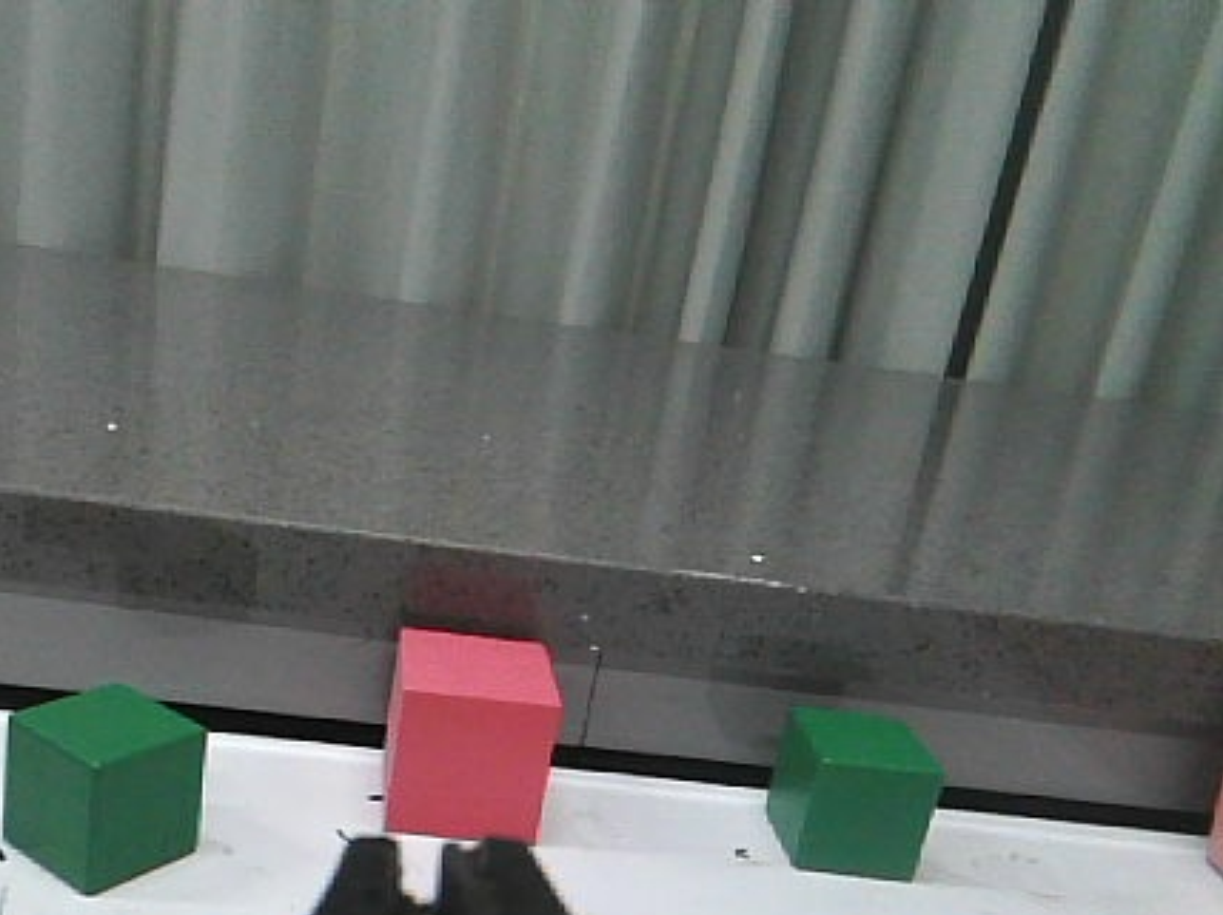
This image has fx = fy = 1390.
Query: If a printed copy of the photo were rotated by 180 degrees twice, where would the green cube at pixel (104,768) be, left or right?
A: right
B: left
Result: B
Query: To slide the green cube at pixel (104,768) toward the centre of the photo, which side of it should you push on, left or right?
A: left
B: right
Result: A
